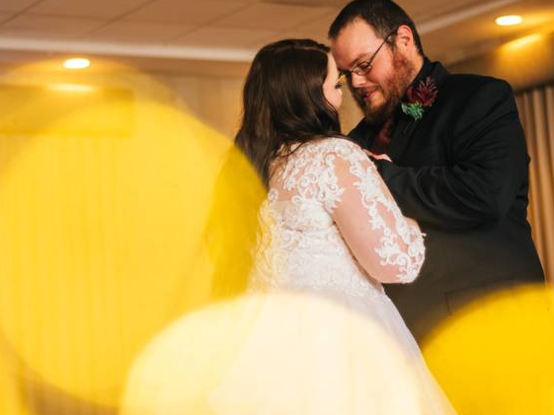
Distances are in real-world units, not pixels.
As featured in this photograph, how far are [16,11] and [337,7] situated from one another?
1.87 m

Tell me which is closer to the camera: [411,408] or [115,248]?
[411,408]

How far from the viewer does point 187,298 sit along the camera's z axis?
863 centimetres

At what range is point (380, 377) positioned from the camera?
267cm

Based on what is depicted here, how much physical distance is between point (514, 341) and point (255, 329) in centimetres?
74

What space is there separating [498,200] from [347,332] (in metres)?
0.51

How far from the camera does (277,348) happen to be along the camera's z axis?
2675 mm

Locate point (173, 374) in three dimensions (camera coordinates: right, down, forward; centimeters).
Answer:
(-77, 124, 852)

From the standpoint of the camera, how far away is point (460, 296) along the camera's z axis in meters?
3.00

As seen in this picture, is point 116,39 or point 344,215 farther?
point 116,39

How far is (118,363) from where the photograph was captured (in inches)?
327

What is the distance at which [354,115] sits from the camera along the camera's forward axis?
360 inches

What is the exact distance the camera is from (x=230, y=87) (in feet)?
29.0

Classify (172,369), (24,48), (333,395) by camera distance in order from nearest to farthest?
(333,395), (24,48), (172,369)

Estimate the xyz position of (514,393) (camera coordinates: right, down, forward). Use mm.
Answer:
(622, 488, 3000)

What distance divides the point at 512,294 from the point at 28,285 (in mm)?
5631

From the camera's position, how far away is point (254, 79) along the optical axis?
8.99ft

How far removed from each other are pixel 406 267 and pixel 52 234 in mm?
5880

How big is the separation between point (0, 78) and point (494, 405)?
573 centimetres

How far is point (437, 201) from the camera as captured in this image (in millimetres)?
2821

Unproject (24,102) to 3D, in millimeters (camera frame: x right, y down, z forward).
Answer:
(-1772, -741, 8095)

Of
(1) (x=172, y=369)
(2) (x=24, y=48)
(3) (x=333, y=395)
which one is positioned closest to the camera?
(3) (x=333, y=395)

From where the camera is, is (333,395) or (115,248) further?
(115,248)
